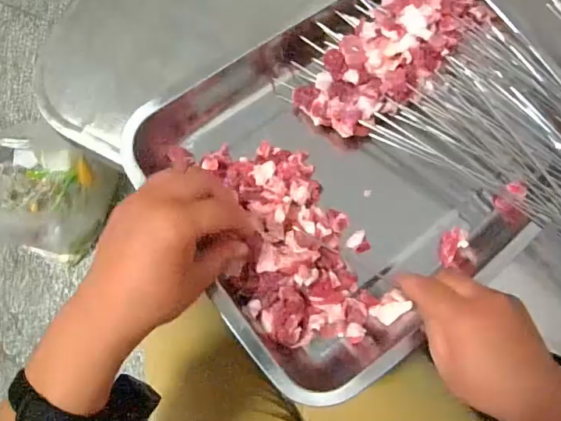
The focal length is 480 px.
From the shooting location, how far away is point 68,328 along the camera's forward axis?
249 mm

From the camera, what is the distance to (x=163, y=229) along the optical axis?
26.1 centimetres

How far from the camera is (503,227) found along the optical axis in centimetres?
36.1

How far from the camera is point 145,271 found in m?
0.254

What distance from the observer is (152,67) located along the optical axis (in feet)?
1.411

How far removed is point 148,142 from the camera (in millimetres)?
400

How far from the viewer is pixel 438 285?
11.05 inches

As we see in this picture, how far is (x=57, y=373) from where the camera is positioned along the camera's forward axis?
0.241m

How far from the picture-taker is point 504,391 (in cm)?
24.8
